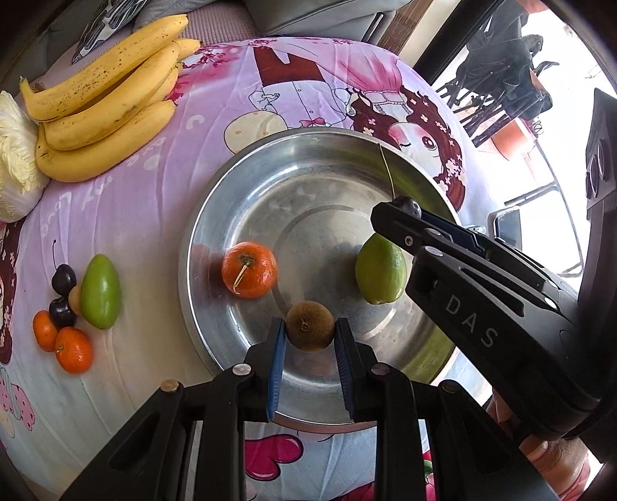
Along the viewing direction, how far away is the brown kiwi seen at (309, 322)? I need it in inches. 4.4 inches
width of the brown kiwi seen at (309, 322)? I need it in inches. 0.9 inches
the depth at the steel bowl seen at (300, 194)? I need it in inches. 7.6 inches
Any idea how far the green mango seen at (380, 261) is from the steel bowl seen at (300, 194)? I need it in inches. 3.4 inches
